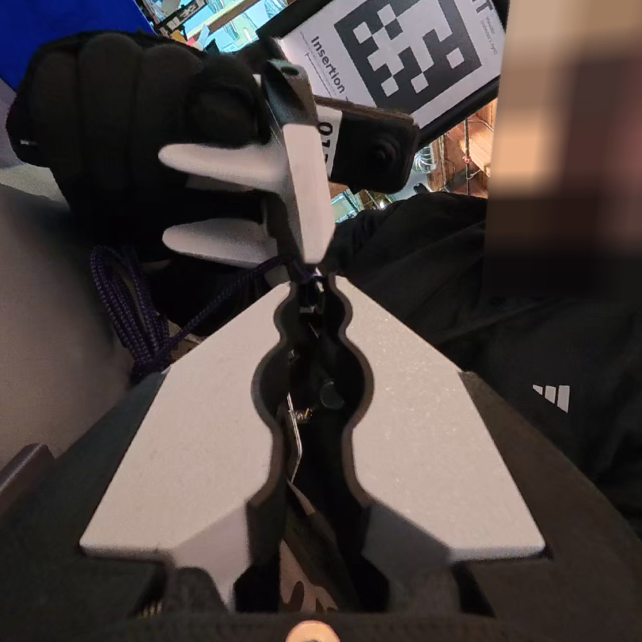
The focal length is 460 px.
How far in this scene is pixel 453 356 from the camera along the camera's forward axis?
0.43 meters

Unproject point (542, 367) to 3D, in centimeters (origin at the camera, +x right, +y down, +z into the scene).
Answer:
(19.2, 4.2, 40.3)

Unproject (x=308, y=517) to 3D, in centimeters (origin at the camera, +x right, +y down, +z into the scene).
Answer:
(-1.1, 17.2, 39.8)

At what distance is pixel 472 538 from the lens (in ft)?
0.21

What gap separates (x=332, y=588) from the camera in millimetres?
361

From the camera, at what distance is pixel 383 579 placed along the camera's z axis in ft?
1.20

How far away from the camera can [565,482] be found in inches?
2.85

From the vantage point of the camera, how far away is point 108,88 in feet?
0.62

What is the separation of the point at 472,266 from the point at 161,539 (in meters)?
0.46

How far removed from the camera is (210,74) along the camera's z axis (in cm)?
18.0

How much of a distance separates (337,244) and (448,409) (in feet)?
1.66

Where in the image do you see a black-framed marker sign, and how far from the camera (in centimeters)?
(408, 19), 63.4 centimeters

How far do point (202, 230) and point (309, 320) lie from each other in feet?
0.22

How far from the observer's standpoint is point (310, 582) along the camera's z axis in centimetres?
34.8
